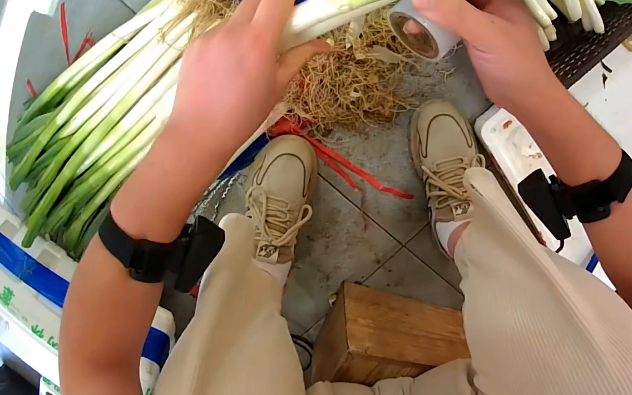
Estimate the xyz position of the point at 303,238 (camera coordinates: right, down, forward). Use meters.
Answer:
(-0.023, 0.076, 0.629)

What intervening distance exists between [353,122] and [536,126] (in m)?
0.33

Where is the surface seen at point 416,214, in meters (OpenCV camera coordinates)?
(0.177, 0.029, 0.587)

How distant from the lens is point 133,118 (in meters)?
0.47

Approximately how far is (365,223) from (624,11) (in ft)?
2.15

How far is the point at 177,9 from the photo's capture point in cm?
40.0

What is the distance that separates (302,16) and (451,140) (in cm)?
35.3

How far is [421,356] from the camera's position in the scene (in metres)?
0.50

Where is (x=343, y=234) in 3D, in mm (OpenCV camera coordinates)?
(50, 66, 614)

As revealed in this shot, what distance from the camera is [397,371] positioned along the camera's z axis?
494mm

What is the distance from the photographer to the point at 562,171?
230 mm

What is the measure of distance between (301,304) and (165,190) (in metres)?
0.50

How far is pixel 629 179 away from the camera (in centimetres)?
18.8

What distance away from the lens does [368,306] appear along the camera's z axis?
1.948ft

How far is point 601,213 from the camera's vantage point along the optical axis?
209 mm

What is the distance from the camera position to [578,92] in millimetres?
469
